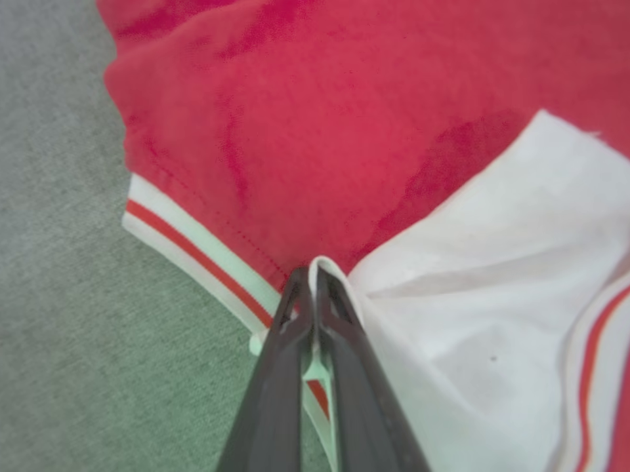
Find the depth of the spot at pixel <80, 124>. [inches] Number only.
5.1

At what distance from the camera does the spot at pixel <33, 428> appear (inches)? Number only.
5.1

Say the depth of the spot at pixel <38, 398>. [inches] Number only.
5.1

For this image, determine the depth of the spot at pixel <119, 423>. [inches] Number only.
5.2

